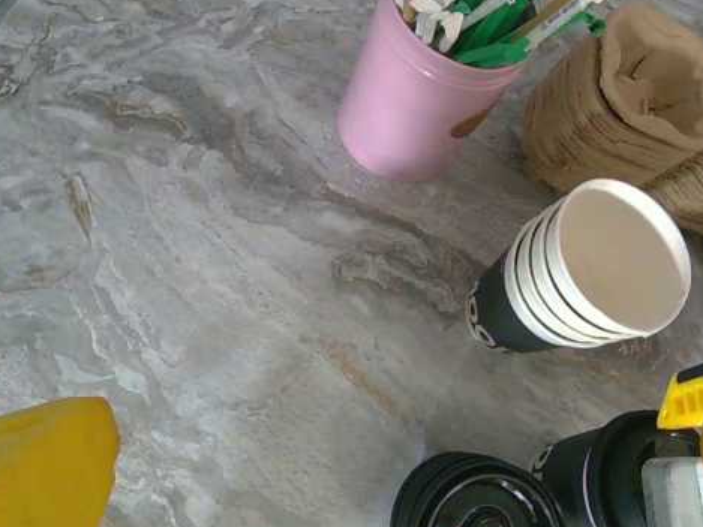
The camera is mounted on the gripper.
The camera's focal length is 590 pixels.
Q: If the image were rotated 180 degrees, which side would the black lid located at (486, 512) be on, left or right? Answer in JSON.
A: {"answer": "left"}
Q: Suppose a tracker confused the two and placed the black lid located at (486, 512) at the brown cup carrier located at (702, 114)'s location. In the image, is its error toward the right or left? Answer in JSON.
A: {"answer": "right"}
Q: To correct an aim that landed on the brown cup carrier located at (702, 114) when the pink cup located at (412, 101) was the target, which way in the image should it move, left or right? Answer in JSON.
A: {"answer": "left"}
